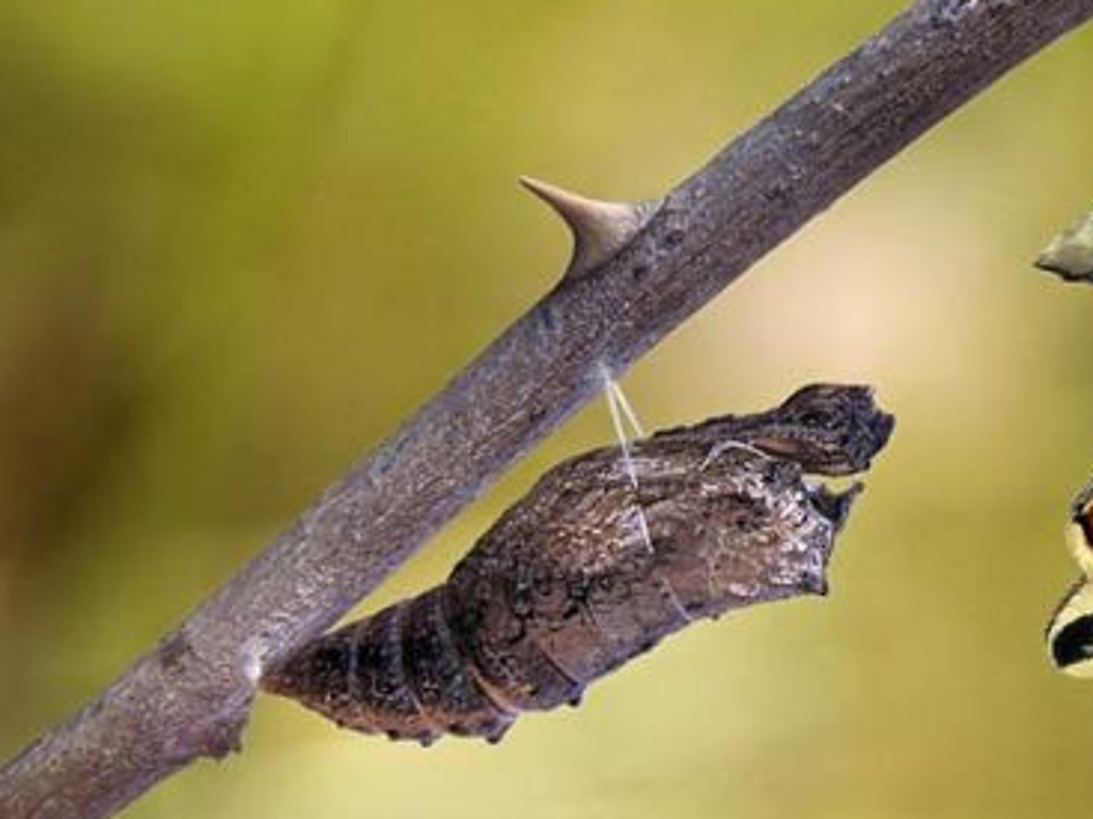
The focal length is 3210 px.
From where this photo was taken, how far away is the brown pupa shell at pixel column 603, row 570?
I'd estimate 133 millimetres.
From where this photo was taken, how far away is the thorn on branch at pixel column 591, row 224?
I'd estimate 134 millimetres.
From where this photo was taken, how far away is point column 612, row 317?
I'd estimate 134 millimetres.
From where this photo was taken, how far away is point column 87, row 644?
I'd estimate 187 millimetres.
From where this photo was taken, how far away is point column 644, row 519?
I'd estimate 133 millimetres.
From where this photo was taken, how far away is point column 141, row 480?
I'd estimate 188 millimetres.
